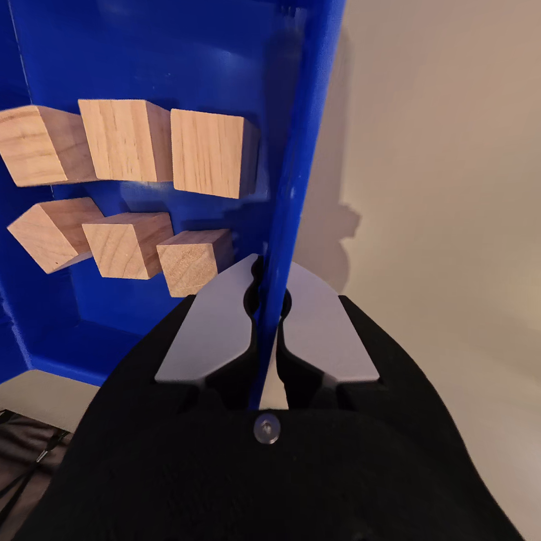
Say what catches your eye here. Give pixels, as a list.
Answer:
- blue bin wall (290,146)

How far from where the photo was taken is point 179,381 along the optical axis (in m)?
0.06

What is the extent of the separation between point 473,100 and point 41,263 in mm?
293

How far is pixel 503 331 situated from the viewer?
0.578 feet

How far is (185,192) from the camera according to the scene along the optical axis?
166 mm

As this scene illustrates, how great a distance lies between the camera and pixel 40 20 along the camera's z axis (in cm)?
14.0

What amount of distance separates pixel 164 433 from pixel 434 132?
0.614ft

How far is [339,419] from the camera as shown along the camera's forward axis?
5.2 cm

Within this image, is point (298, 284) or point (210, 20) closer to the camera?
point (298, 284)

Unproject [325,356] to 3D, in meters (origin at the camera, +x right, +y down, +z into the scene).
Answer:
(0.017, 0.027, 0.071)

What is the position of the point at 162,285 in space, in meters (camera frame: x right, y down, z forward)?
(-0.096, 0.013, 0.201)

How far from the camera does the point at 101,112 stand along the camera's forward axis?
4.77 inches

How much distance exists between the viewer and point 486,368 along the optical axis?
19.1 centimetres

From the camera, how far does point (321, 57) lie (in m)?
0.06

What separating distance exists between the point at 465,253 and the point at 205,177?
17.8cm

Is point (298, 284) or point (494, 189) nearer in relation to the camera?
point (298, 284)

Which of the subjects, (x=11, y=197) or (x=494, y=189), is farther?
(x=11, y=197)

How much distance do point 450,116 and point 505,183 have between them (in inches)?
2.08
